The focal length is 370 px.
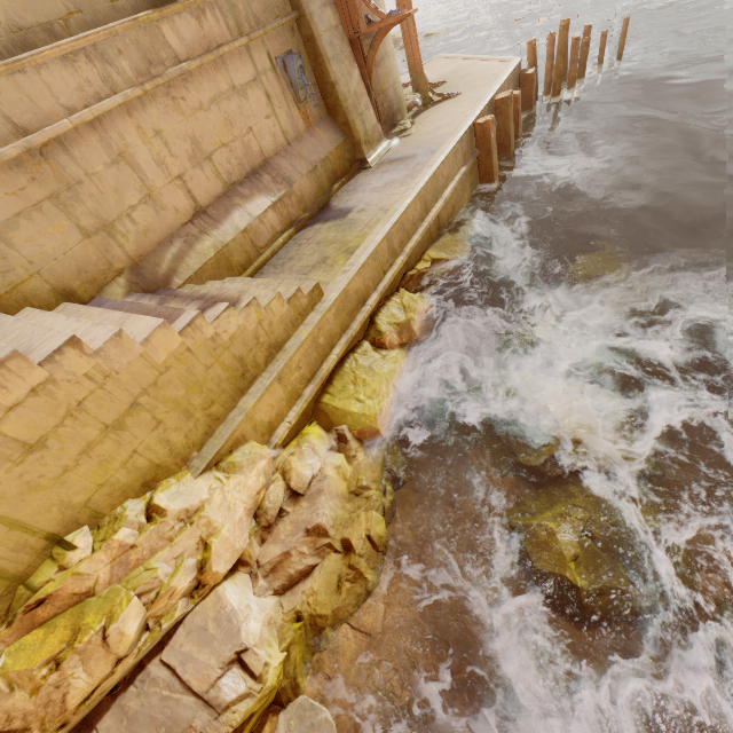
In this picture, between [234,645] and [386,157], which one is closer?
[234,645]

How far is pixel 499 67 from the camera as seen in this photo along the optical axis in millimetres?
11500

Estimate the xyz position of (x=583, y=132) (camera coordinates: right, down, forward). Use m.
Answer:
(7.15, -7.72, 12.08)

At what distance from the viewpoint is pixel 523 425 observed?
17.1 ft

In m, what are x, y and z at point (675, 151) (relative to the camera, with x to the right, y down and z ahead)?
(8.15, -5.67, 9.67)

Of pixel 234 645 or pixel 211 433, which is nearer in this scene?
pixel 234 645

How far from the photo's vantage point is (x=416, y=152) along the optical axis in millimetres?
8820

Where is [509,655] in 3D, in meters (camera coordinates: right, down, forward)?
(1.41, 2.87, 3.63)

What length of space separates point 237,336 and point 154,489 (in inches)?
76.6

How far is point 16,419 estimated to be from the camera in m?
2.95

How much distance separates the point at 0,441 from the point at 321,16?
9.48m

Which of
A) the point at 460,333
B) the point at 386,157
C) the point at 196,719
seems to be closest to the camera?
the point at 196,719

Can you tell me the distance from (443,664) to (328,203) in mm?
8463

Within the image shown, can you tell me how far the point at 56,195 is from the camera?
16.2ft

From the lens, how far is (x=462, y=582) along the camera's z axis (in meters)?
4.12

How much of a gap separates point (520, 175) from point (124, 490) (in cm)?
1287

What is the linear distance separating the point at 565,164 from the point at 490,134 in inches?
141

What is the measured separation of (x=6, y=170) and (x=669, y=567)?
28.9 feet

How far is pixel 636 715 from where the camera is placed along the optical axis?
319 cm

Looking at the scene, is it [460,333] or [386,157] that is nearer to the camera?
[460,333]

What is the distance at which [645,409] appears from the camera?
5.11 metres

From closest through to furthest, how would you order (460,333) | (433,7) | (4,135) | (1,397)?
1. (1,397)
2. (4,135)
3. (460,333)
4. (433,7)

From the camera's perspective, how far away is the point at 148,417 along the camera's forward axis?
3.82 meters
